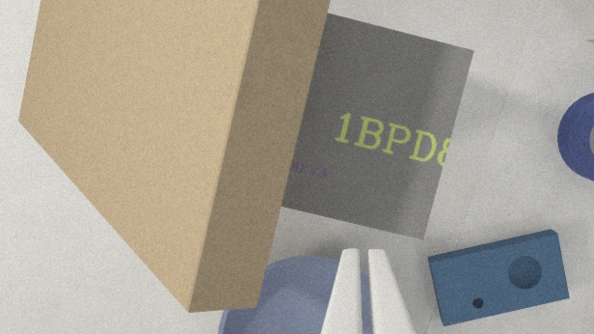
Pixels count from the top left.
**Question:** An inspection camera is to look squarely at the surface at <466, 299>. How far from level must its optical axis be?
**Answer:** 90 degrees.

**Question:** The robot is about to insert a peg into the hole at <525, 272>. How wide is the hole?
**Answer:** 2 centimeters.

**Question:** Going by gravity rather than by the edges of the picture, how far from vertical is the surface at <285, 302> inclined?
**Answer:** 90 degrees.

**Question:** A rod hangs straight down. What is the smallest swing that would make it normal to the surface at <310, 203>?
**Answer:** 0 degrees.

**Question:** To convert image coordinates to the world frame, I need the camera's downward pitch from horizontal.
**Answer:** 80 degrees.

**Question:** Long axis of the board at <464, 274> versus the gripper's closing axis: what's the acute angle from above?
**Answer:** 13 degrees.

